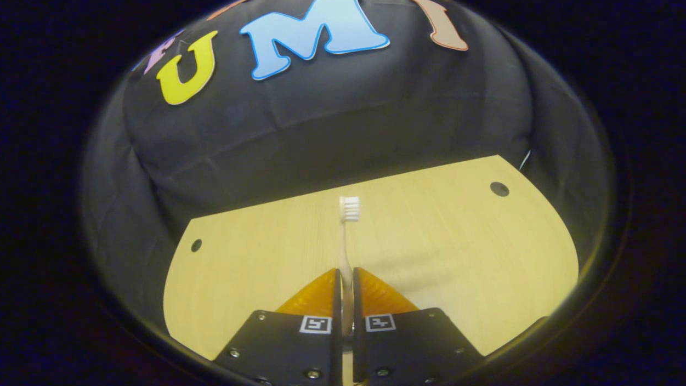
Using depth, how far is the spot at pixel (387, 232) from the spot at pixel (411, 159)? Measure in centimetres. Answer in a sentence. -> My estimate is 30.6 centimeters.
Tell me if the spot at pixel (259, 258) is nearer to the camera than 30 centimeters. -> no
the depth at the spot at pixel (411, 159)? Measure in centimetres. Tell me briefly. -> 52.9 centimeters, roughly.
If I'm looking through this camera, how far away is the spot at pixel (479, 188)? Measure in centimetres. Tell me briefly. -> Estimated at 35.5 centimeters.
